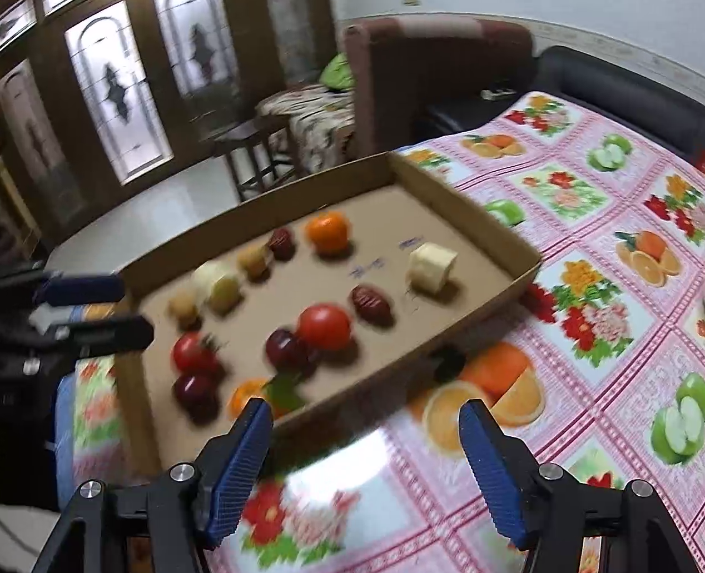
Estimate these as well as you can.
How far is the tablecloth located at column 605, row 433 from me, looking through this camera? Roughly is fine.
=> approximately 16 centimeters
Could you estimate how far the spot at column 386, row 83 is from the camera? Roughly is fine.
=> approximately 117 centimeters
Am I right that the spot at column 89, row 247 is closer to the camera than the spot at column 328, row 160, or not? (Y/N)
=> N
